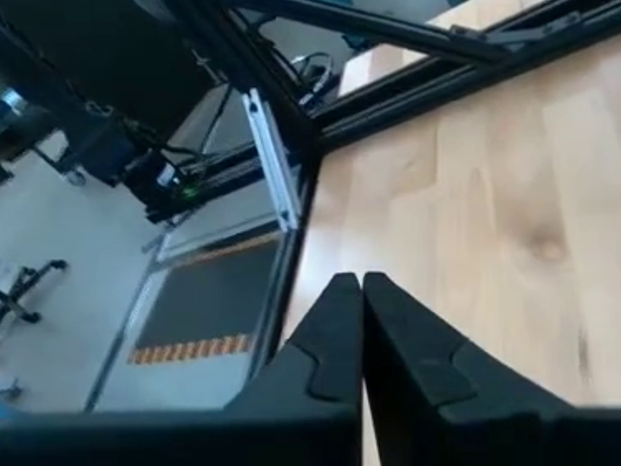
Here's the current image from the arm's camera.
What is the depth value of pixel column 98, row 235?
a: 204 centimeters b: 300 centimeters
b
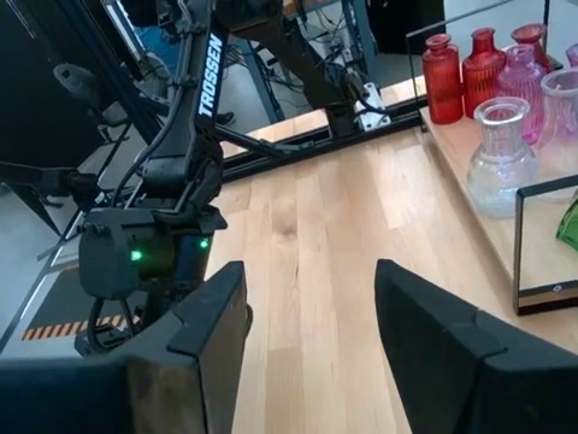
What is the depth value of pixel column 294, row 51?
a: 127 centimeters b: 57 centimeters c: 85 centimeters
b
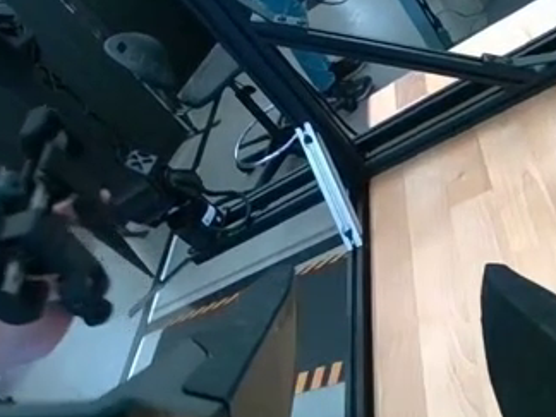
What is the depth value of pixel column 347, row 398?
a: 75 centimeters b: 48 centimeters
b
